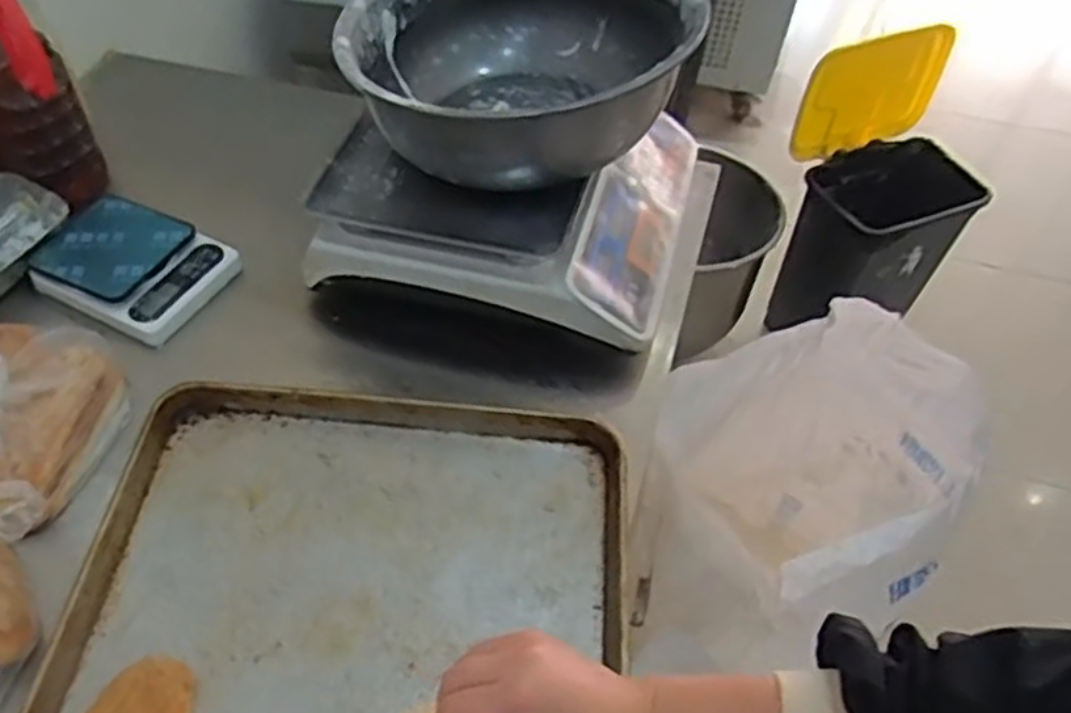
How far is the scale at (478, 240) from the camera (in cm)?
86.3
